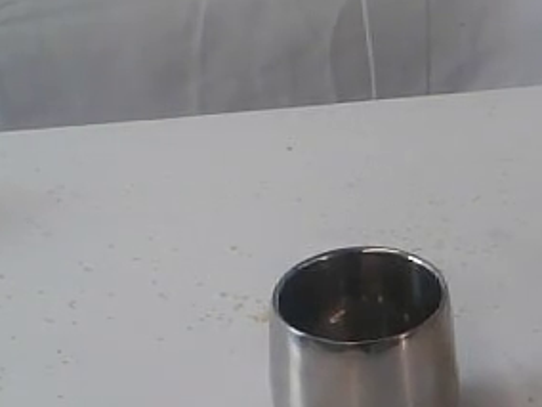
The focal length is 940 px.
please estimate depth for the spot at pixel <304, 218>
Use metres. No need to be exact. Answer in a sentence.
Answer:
In this image, the depth of the spot at pixel <304, 218> is roughly 0.57 metres.
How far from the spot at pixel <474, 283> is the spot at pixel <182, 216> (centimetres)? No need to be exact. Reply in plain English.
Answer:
Straight-line distance, the spot at pixel <182, 216> to the spot at pixel <474, 283>: 20 centimetres.
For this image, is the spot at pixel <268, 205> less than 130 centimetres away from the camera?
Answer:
yep
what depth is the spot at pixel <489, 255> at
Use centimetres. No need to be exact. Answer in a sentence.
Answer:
The camera sees the spot at pixel <489, 255> at a depth of 51 centimetres.
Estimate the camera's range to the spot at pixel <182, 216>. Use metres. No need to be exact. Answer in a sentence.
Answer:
From where the picture was taken, the spot at pixel <182, 216> is about 0.59 metres away.
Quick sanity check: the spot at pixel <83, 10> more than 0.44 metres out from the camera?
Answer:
yep
